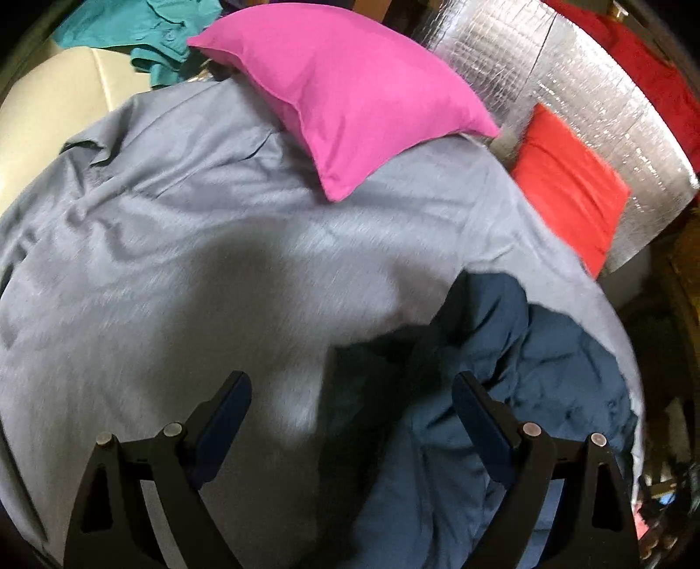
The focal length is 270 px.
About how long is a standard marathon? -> About 42 kilometres
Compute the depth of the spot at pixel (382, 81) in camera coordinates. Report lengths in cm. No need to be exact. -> 22 cm
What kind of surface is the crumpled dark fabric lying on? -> It is lying on a wrinkled grey sheet.
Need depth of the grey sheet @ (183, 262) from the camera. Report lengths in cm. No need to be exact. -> 19 cm
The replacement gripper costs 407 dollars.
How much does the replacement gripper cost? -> The replacement gripper costs 407 dollars.
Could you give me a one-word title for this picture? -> Laundry
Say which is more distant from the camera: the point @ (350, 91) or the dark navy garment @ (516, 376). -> The point @ (350, 91)
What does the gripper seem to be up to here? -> It seems to be handling or getting ready to fold a dark piece of fabric.
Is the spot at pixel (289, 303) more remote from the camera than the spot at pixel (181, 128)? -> No
